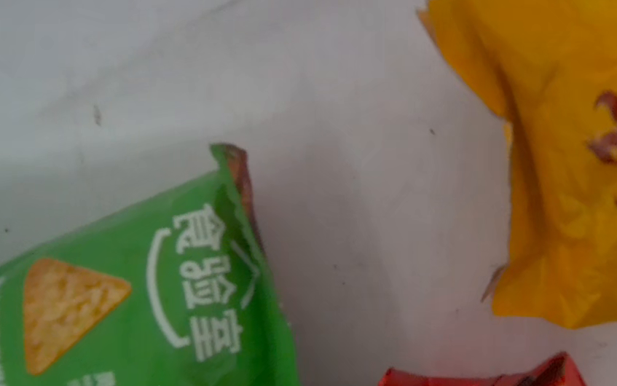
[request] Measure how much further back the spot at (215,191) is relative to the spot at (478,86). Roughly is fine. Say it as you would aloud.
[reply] Three centimetres.
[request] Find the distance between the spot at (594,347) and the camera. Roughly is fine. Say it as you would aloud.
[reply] Nine centimetres.
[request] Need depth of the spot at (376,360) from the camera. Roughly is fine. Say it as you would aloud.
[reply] Eleven centimetres.
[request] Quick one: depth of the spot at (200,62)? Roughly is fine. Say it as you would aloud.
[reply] Eleven centimetres.
